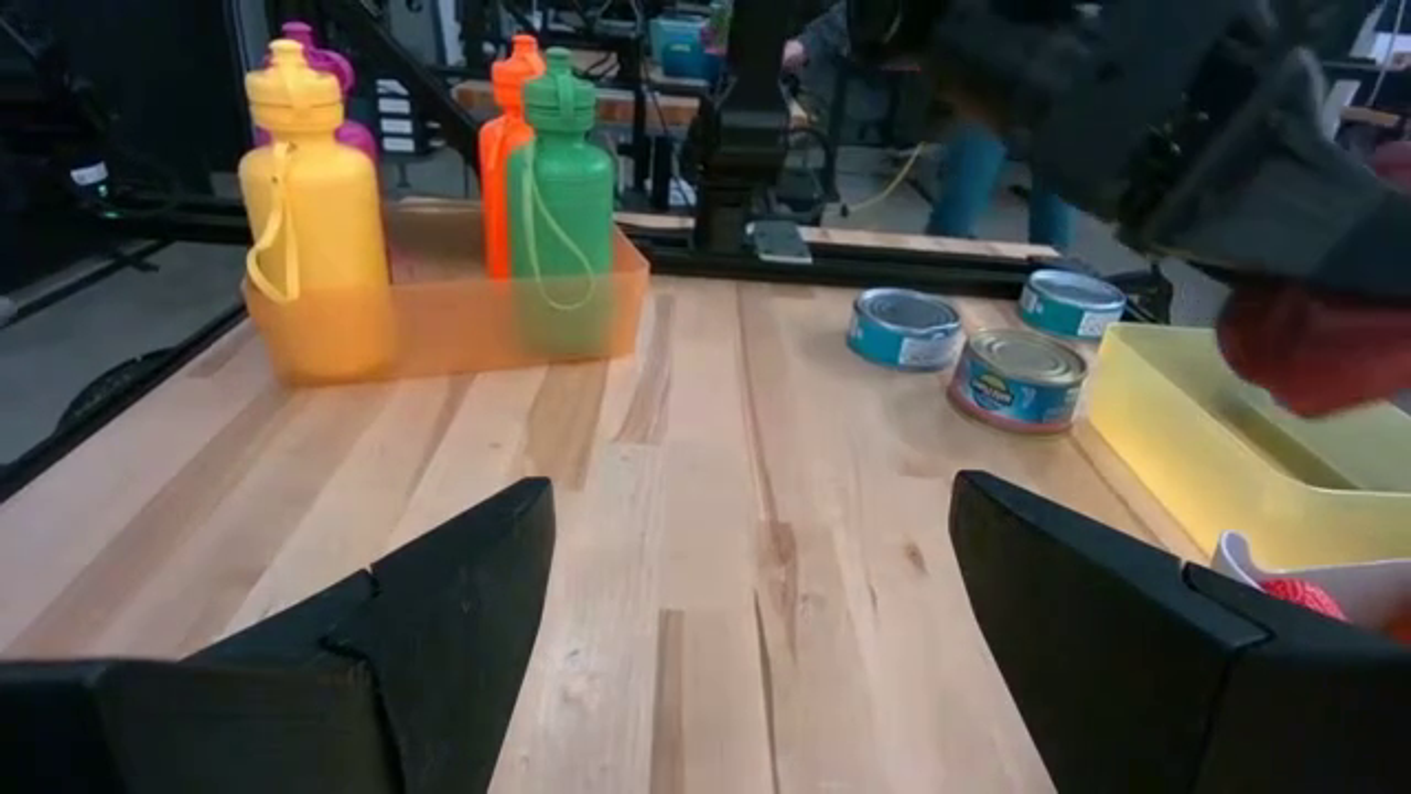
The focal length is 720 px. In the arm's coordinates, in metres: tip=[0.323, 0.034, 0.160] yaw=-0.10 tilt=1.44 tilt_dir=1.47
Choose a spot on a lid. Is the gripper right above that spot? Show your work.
Lid: at (561, 98)
Where the gripper would land: below the picture
Error right in the picture: about -0.103 m
Error up in the picture: about 0.398 m
Picture right, in the arm's axes = (cos(yaw), sin(yaw)) = (cos(-0.10), sin(-0.10)) = (0.995, -0.100)
Picture up, in the arm's axes = (-sin(yaw), cos(yaw)) = (0.100, 0.995)
Move = error right * picture right + error up * picture up = -0.103 * (0.995, -0.100) + 0.398 * (0.100, 0.995) = (-0.063, 0.406) m
Goal = tip + move = (0.323, 0.034) + (-0.063, 0.406) = (0.260, 0.440) m
Length of the move = sqrt((-0.063)^2 + 0.406^2) = 0.411 m
Lined up (within 0.02 m)? 0.411 >= 0.02, so no
